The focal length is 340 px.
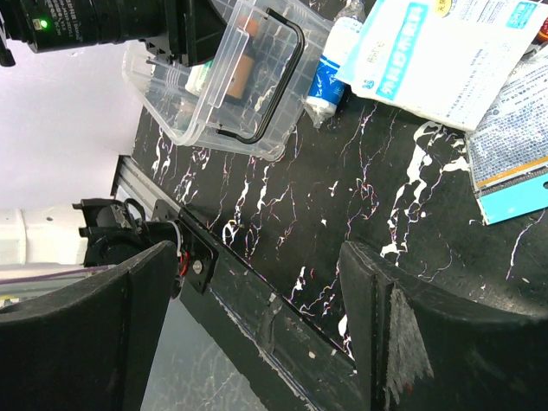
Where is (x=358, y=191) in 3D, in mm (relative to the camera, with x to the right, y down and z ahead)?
(78, -13, 312)

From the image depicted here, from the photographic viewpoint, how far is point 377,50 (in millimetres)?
264

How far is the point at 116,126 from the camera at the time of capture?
696mm

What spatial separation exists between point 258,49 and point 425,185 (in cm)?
17.7

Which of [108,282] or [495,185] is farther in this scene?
[495,185]

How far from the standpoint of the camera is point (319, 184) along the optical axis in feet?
1.136

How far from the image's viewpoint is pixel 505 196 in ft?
0.736

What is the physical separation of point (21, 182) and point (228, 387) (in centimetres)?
53.9

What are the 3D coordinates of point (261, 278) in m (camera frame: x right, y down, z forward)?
(-0.014, 0.085, 0.400)

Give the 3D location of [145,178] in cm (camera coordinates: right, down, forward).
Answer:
(-24.6, -5.1, 64.9)

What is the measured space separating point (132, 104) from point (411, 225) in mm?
622

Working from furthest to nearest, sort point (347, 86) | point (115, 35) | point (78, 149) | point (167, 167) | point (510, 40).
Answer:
point (78, 149) > point (167, 167) > point (347, 86) > point (115, 35) > point (510, 40)

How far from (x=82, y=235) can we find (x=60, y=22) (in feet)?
0.788

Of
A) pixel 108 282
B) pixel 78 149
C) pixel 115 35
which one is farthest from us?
pixel 78 149

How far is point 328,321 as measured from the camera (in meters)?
0.326

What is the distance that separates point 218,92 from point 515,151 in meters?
0.220

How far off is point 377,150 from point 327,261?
11.5cm

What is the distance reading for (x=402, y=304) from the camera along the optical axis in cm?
8.1

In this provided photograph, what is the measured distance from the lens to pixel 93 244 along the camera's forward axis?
0.412 metres

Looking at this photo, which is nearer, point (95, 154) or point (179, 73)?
point (179, 73)

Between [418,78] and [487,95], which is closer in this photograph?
[487,95]

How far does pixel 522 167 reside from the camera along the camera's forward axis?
0.714 ft

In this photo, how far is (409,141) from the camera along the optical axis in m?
0.280
